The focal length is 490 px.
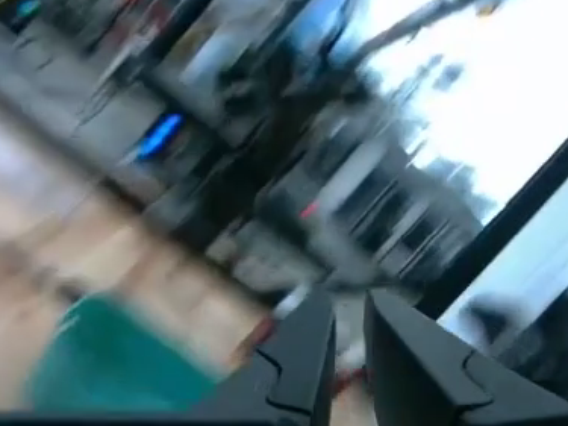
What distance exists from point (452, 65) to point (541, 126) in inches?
20.28

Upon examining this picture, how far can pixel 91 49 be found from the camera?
4.530 meters

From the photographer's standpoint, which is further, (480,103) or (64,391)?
(480,103)

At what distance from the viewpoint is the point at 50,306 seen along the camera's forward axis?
0.421 meters

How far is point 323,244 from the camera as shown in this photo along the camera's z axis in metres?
1.294

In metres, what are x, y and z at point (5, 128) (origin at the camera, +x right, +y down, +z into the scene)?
(-0.352, -0.107, 0.634)

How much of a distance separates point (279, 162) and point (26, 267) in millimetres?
397

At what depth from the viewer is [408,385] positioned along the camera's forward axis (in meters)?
0.075

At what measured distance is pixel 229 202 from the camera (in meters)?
0.758

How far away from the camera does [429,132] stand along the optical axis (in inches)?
95.81

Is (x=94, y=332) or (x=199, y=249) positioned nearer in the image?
(x=94, y=332)

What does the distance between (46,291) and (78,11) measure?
186.90 inches

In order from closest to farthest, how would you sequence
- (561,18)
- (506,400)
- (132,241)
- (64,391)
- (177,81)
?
(506,400) → (64,391) → (132,241) → (177,81) → (561,18)

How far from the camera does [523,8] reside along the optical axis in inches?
90.28

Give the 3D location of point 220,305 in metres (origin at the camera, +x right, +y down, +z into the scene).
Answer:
(-0.086, 0.126, 0.671)

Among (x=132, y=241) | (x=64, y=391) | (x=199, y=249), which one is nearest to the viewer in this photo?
(x=64, y=391)

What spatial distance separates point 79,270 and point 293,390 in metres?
0.486

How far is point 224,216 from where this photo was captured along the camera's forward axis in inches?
29.99

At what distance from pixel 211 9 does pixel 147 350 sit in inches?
41.07

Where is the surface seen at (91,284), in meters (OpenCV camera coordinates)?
(-0.191, 0.071, 0.495)

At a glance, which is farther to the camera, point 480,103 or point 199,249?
point 480,103

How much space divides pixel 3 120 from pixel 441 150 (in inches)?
83.74

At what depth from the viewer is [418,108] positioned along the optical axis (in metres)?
2.426
